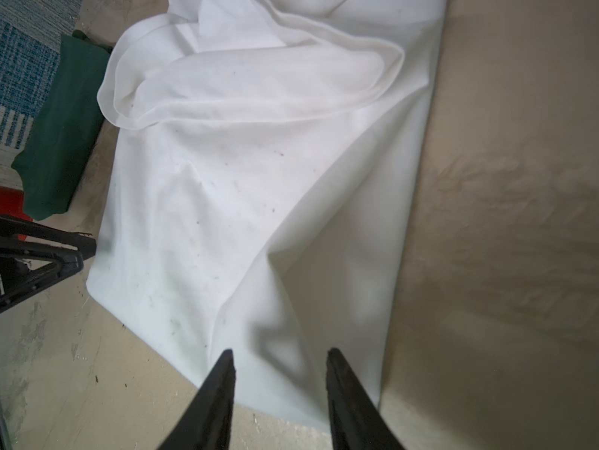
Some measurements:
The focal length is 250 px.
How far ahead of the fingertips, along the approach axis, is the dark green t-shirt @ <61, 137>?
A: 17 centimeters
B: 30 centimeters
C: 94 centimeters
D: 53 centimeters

B

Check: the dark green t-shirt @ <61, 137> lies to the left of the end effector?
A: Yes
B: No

A

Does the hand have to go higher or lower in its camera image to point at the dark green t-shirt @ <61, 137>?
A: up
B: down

A

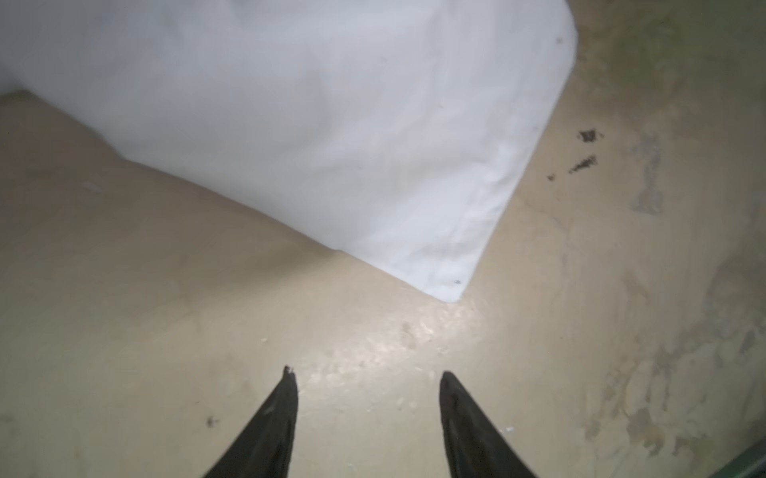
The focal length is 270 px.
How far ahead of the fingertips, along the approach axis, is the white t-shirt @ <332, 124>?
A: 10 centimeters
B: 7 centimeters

A

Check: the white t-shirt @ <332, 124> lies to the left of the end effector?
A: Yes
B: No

A

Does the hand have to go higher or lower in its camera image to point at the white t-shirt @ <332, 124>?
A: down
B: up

B

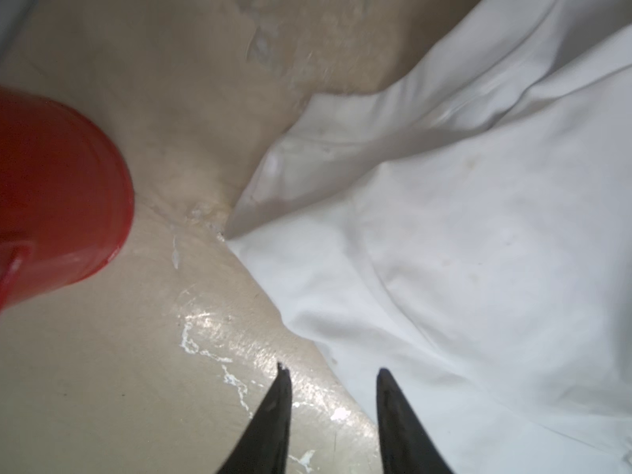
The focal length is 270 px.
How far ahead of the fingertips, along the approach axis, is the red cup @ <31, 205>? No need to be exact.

2 centimeters

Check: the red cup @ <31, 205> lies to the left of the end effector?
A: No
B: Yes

B

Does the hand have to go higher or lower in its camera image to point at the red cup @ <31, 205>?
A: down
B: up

B

